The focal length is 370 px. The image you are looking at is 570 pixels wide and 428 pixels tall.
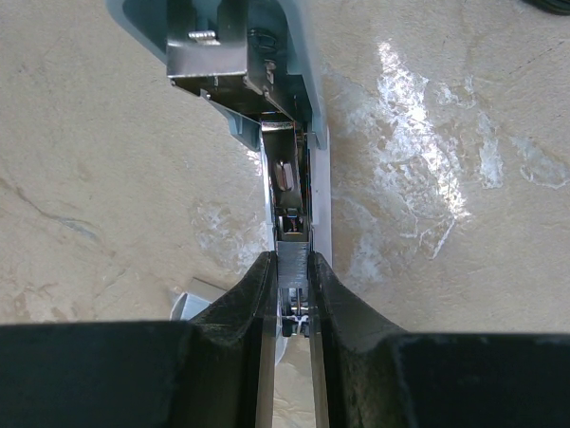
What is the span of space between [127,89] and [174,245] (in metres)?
0.077

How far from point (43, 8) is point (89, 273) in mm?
129

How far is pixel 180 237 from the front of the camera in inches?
7.52

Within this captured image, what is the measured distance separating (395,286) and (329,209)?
2.09 inches

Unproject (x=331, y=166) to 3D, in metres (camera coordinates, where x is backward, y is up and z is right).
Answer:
(-0.167, 0.021, 0.021)

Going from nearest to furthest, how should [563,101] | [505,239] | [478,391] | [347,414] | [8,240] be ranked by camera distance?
[478,391] → [347,414] → [563,101] → [505,239] → [8,240]

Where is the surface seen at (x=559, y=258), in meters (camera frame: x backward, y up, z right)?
(-0.167, -0.021, 0.127)

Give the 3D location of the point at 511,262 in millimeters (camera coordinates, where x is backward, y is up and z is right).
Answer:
(-171, -23, 107)

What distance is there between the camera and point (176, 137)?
17.2 centimetres

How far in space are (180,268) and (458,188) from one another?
142mm

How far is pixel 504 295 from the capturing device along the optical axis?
177 millimetres

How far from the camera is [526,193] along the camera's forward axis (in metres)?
0.159

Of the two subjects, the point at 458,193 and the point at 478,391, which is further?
the point at 458,193

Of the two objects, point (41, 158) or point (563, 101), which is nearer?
point (563, 101)

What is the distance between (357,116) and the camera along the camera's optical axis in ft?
0.517

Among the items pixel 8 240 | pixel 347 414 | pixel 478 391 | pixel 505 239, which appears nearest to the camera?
pixel 478 391

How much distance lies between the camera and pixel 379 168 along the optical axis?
0.164 m

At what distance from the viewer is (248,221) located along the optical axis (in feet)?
0.599

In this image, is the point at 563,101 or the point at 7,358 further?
the point at 563,101

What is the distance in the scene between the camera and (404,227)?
0.565ft

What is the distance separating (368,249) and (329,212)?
0.028m

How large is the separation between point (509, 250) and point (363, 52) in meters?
0.111

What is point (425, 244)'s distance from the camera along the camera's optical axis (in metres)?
0.174
